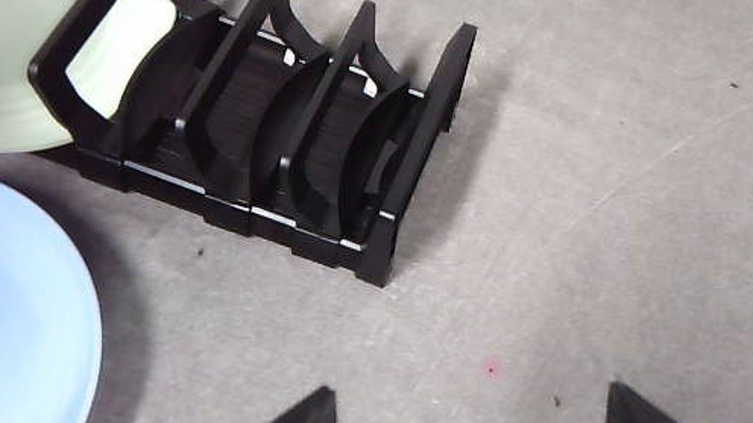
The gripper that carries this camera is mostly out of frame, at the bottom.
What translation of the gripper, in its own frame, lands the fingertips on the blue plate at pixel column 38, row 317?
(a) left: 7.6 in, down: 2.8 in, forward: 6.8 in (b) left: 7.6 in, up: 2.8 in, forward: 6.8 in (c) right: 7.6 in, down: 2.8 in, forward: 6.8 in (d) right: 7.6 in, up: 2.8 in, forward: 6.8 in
(a)
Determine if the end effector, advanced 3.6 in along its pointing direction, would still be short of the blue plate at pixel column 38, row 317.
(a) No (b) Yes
(b)
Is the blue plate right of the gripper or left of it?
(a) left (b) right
(a)
